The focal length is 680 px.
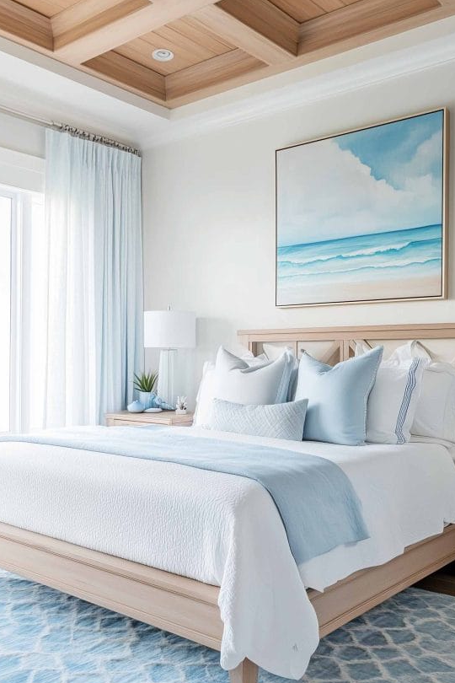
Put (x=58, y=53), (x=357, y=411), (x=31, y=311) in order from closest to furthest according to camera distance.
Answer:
(x=357, y=411)
(x=58, y=53)
(x=31, y=311)

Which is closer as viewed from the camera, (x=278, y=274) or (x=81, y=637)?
(x=81, y=637)

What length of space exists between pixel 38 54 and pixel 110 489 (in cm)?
279

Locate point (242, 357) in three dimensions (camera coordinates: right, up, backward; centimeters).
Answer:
(10, -10, -452)

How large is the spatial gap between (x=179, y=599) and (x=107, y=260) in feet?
10.6

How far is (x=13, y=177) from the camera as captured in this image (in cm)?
453

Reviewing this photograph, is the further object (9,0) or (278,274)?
(278,274)

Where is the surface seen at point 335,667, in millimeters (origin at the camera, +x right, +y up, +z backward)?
(368, -1107, -2329)

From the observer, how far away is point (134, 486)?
2.46 metres

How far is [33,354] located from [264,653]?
3186 mm

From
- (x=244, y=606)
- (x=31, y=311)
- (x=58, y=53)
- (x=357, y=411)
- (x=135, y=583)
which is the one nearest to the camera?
(x=244, y=606)

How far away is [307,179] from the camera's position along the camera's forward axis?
14.4ft

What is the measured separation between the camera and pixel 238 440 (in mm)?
3216

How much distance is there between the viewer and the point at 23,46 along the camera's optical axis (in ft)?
12.9

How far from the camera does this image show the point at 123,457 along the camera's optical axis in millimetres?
2712

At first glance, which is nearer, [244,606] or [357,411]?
[244,606]

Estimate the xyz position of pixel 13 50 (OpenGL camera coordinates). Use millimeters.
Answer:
(-1224, 1667, -3891)

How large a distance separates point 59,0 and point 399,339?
2661 millimetres

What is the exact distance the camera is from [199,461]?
8.35 feet

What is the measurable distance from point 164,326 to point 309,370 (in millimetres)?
1434

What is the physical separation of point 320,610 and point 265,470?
49cm

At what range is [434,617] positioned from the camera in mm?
2775

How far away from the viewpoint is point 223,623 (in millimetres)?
2103
